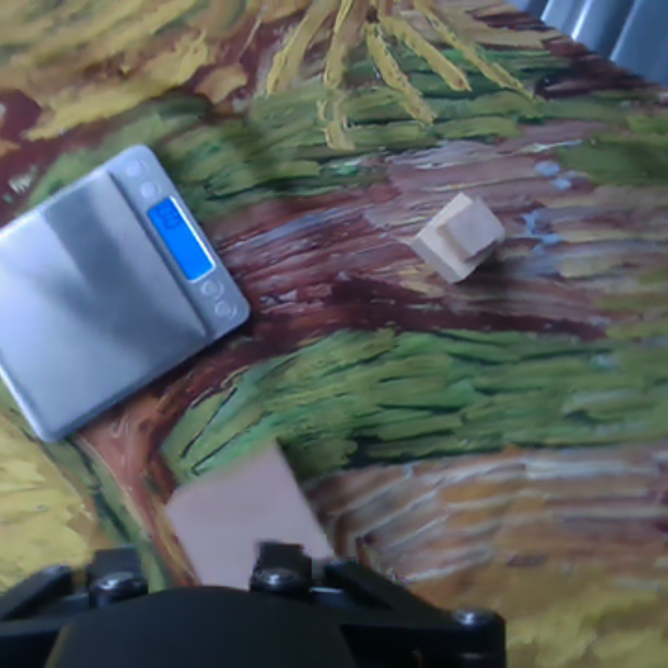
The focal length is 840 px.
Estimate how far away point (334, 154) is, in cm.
42.8
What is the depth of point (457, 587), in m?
0.417
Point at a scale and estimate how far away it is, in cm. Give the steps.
Position in the image: (93, 294)
Edges: (39, 206), (149, 380)
Size in pixels = sqrt((149 - 39)**2 + (380 - 206)**2) = 206 px
Actual size ~ 10.4 cm
Distance = focal length * actual size / size in pixels = 840 * 10.4 / 206 = 42.4 cm
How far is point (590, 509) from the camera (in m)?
0.415
